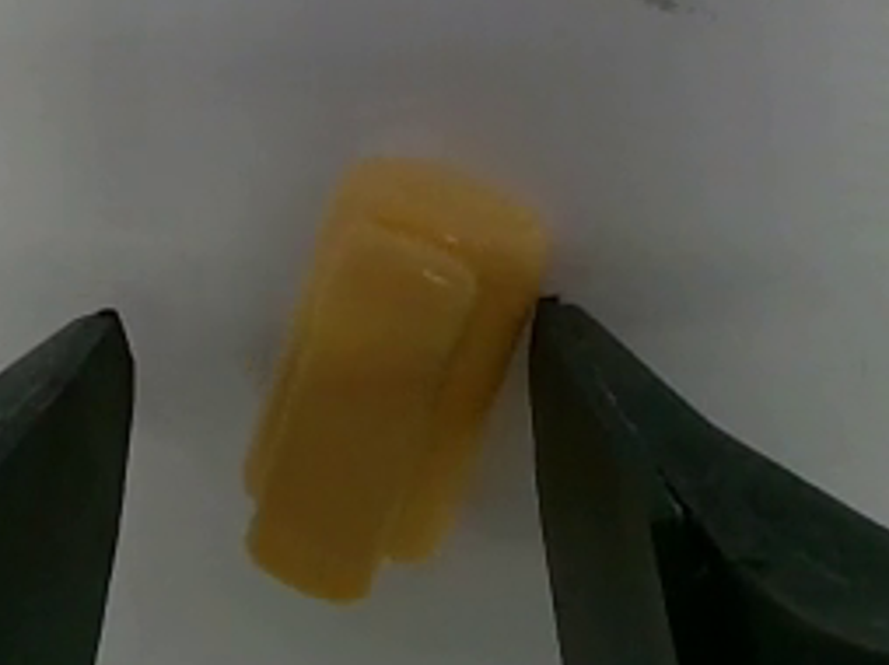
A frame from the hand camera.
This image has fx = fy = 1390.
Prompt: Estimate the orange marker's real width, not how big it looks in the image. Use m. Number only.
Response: 0.022

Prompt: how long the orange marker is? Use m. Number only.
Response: 0.047

